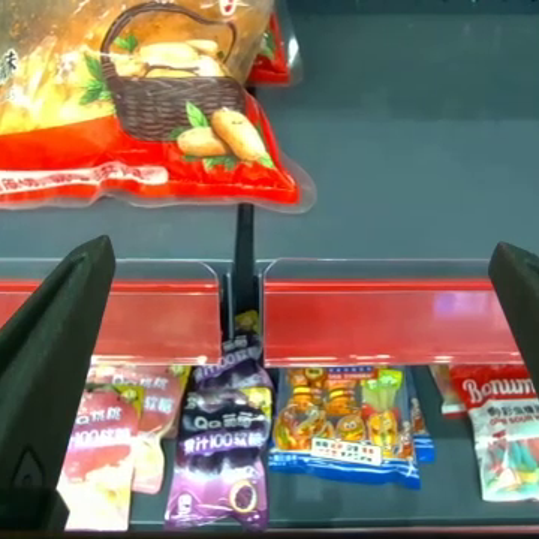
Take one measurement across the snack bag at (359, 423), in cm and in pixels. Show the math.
Real span: about 15.5 cm
Endpoints: (277, 415), (411, 429)
Span in the image = sqrt((411 - 277)^2 + (429 - 415)^2) = 135 px
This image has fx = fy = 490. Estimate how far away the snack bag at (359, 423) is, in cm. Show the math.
Depth = focal length * real span / span in the image = 490 * 15.5 / 135 = 56.3 cm
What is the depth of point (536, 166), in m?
0.270
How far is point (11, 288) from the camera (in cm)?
21.4
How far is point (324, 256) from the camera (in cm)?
22.0
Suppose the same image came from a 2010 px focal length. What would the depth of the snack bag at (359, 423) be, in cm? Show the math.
Depth = focal length * real span / span in the image = 2010 * 15.5 / 135 = 230.8 cm
